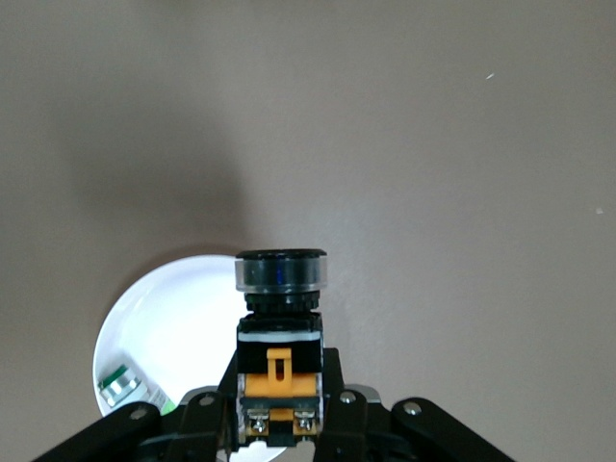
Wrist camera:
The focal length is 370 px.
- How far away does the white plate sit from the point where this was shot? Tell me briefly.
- The depth is 12.1 in.
